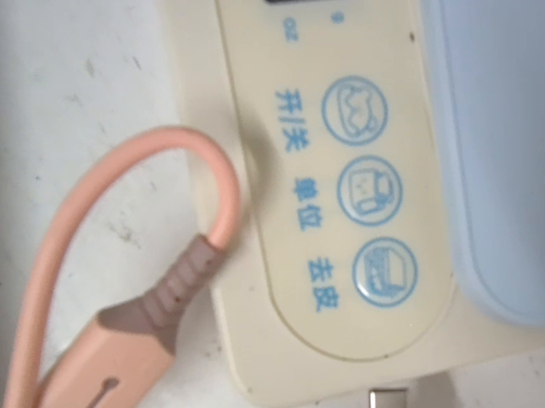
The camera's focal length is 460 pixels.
what depth is the electronic scale at (351, 195) at
(A) 0.089 metres (B) 0.044 metres
A
Could you estimate how far the spot at (512, 86) is from the camera?
(A) 0.077 metres (B) 0.108 metres
A
The spot at (531, 248) or the spot at (181, 44): which one is nearer the camera?
(A) the spot at (181, 44) (B) the spot at (531, 248)
B
What distance separates the loose pink plug at (123, 358) from the camera?
(A) 0.084 metres (B) 0.057 metres
A
Tell me: the spot at (63, 116) or the spot at (313, 172), which is nearer the camera?
(A) the spot at (313, 172) (B) the spot at (63, 116)
A
How far from the camera would you say the spot at (132, 253) is?
(A) 0.150 metres (B) 0.051 metres (C) 0.105 metres (D) 0.073 metres
C
At what distance from the camera does the spot at (477, 399) appear?
(A) 0.053 metres (B) 0.029 metres (C) 0.178 metres (D) 0.097 metres
D
